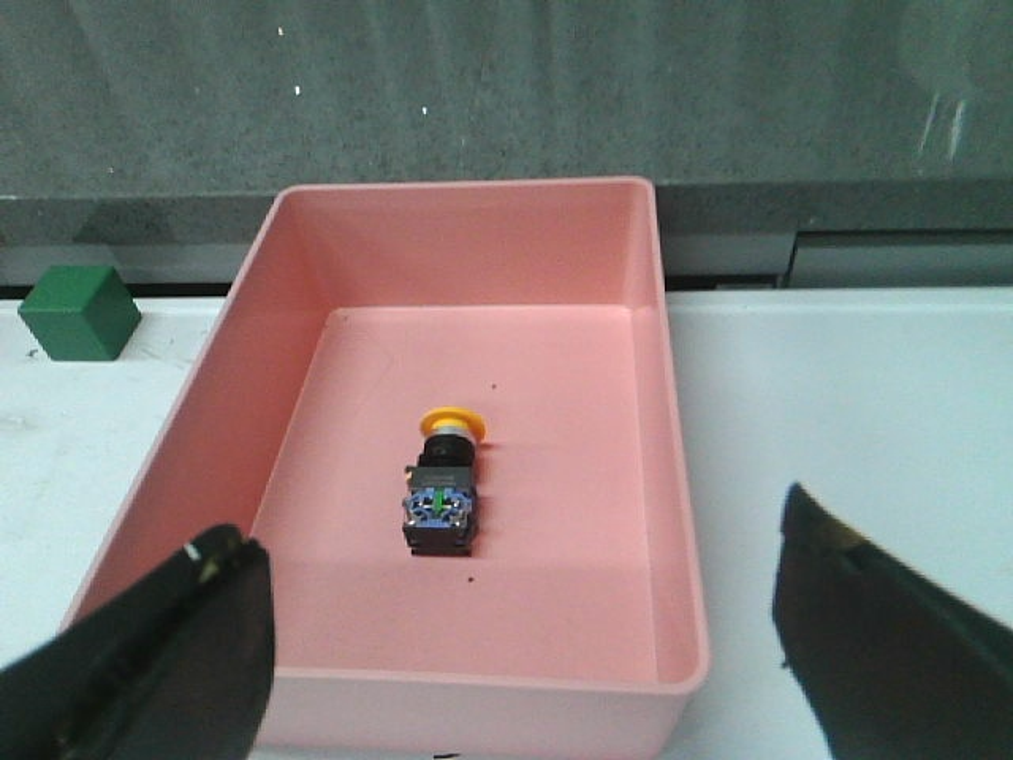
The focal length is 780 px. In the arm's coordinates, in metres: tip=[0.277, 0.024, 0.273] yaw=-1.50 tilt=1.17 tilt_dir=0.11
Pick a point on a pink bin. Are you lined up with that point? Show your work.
Pink bin: at (670, 474)
Where the gripper would land, going straight down: below the image
Error right in the image ≈ 0.052 m
Error up in the image ≈ 0.147 m
Image right, in the arm's axes = (cos(yaw), sin(yaw)) = (cos(-1.50), sin(-1.50)) = (0.071, -0.997)
Image up, in the arm's axes = (-sin(yaw), cos(yaw)) = (0.997, 0.071)
Move = error right × image right + error up × image up = 0.052 × (0.071, -0.997) + 0.147 × (0.997, 0.071) = (0.150, -0.041) m
Goal = tip + move = (0.277, 0.024) + (0.150, -0.041) = (0.427, -0.017) m
Length of the move = √(0.150² + (-0.041)²) = 0.156 m
Lined up (within 0.02 m)? 0.156 ≥ 0.02, so no
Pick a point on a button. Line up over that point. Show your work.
Button: at (443, 483)
Where the gripper would land, going straight down: below the image
Error right in the image ≈ -0.058 m
Error up in the image ≈ 0.191 m
Image right, in the arm's axes = (cos(yaw), sin(yaw)) = (cos(-1.50), sin(-1.50)) = (0.071, -0.997)
Image up, in the arm's axes = (-sin(yaw), cos(yaw)) = (0.997, 0.071)
Move = error right × image right + error up × image up = -0.058 × (0.071, -0.997) + 0.191 × (0.997, 0.071) = (0.186, 0.071) m
Goal = tip + move = (0.277, 0.024) + (0.186, 0.071) = (0.463, 0.095) m
Length of the move = √(0.186² + 0.071²) = 0.199 m
Lined up before moving (within 0.02 m)? 0.199 ≥ 0.02, so no
